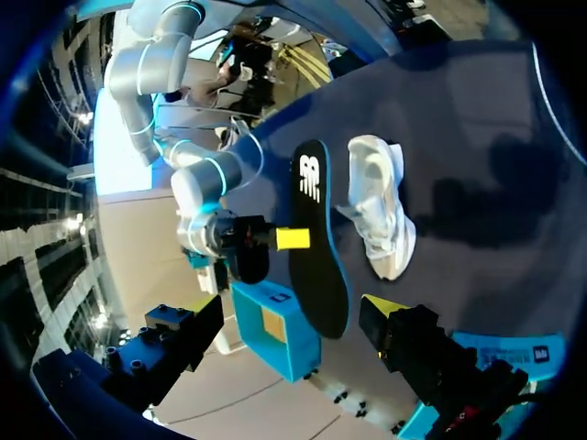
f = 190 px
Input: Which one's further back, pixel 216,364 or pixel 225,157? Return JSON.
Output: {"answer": "pixel 216,364"}
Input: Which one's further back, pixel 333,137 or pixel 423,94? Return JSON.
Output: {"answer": "pixel 333,137"}
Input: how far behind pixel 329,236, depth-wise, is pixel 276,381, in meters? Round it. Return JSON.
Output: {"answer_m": 1.48}
